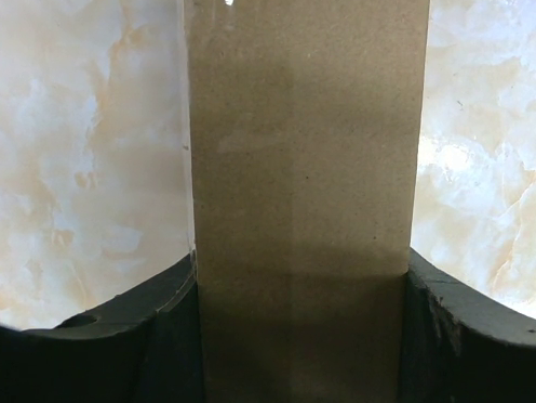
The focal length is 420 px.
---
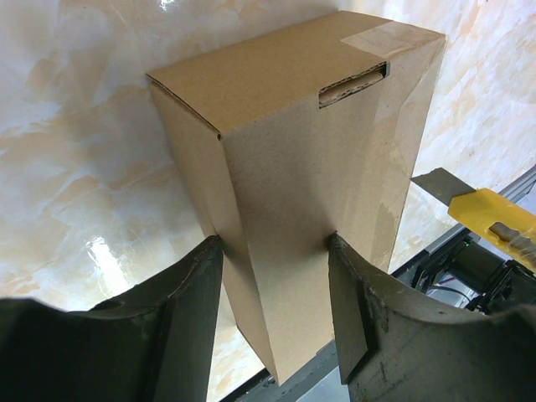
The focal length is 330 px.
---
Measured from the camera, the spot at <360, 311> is 0.084 m away.
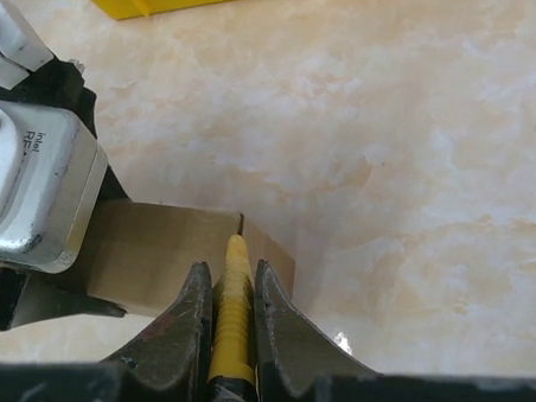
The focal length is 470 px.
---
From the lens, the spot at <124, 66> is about 0.398 m away.
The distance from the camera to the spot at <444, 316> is 0.259 m.
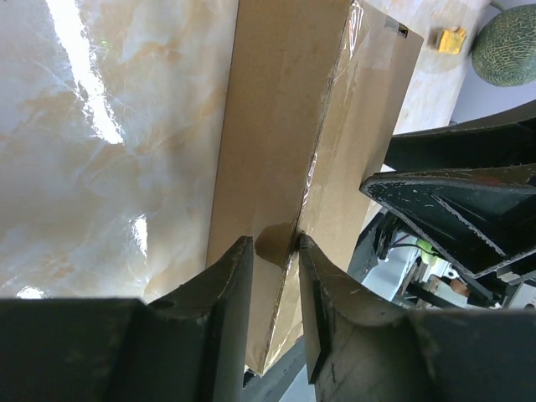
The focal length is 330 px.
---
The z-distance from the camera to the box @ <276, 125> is 0.132 m.
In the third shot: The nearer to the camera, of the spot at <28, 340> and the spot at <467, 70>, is the spot at <467, 70>.
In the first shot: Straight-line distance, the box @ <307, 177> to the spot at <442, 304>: 0.038 m.
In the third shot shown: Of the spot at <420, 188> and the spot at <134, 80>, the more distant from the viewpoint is the spot at <134, 80>.
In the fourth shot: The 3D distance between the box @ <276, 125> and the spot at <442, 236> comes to 0.107 m.
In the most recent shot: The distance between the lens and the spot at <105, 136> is 0.109 m.
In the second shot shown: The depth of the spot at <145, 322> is 0.059 m.
